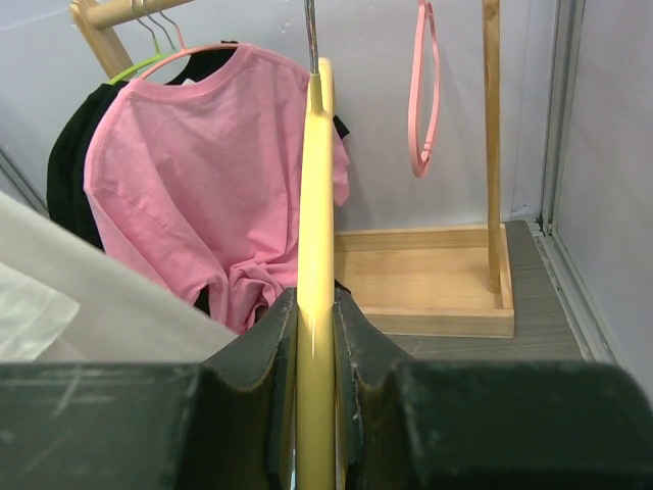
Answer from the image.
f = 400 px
Prompt: Give me the range from the camera to the surface at x=247, y=102.
Response: About 61.7 centimetres.

Prompt: I need to know: is the surface at x=168, y=115 nearer the camera than the surface at x=306, y=182 is?
Response: No.

Prompt: Compute the depth of the surface at x=411, y=239 in camera coordinates.
Response: About 83.2 centimetres.

Prompt: Where along the depth axis is the surface at x=52, y=163, counting from the camera?
Response: About 49.4 centimetres.

Prompt: What's the as-the-crow-flies distance from the surface at x=639, y=280 to the surface at x=421, y=336?
Response: About 31.2 centimetres.

Prompt: Need depth of the surface at x=639, y=280 from the camera.
Response: About 52.8 centimetres.

Prompt: I want to know how far the surface at x=247, y=102 is from the surface at x=168, y=115.
Response: About 13.1 centimetres.

